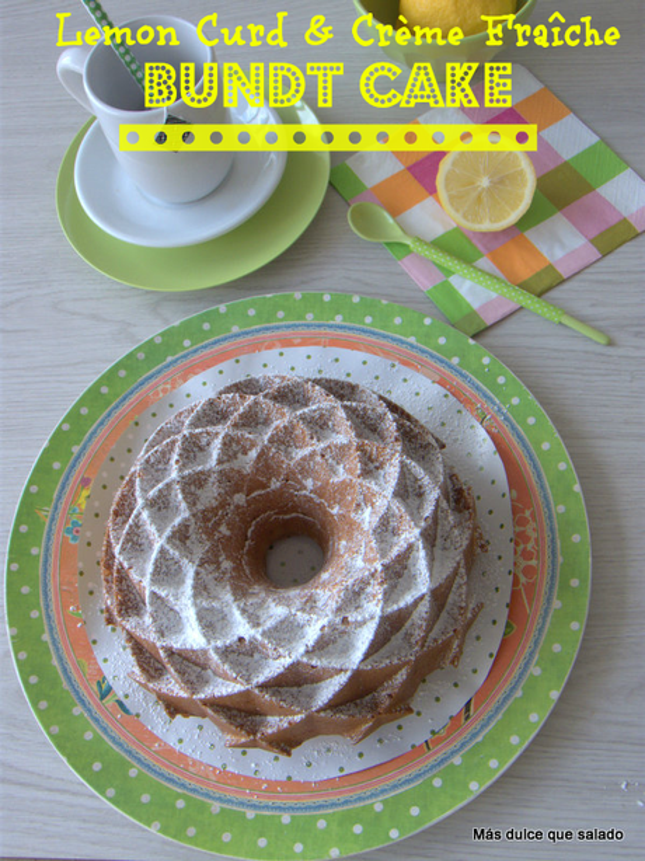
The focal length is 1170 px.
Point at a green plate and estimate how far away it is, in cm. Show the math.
Pixel: (208, 254)
Opposite edges: (79, 251), (320, 204)
Size in the image = √((320 - 79)² + (251 - 204)²) = 246 px
Physical size ≈ 17.2 cm
Depth = focal length · physical size / size in the image = 1170 · 17.2 / 246 = 81.8 cm
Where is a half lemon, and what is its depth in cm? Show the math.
Pixel: (485, 188)
Opposite edges: (438, 191), (534, 187)
Size in the image = √((534 - 438)² + (191 - 187)²) = 96 px
Physical size ≈ 6.7 cm
Depth = focal length · physical size / size in the image = 1170 · 6.7 / 96 = 81.7 cm
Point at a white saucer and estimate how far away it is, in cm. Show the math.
Pixel: (178, 218)
Opposite edges: (80, 201), (279, 178)
Size in the image = √((279 - 80)² + (201 - 178)²) = 200 px
Physical size ≈ 13.9 cm
Depth = focal length · physical size / size in the image = 1170 · 13.9 / 200 = 81.3 cm
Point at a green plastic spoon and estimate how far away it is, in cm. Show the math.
Pixel: (393, 233)
Opposite edges: (348, 213), (609, 342)
Size in the image = √((609 - 348)² + (342 - 213)²) = 291 px
Physical size ≈ 20.4 cm
Depth = focal length · physical size / size in the image = 1170 · 20.4 / 291 = 82.0 cm
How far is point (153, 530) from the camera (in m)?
0.680
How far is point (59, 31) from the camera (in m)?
0.899
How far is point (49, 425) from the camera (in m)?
0.805
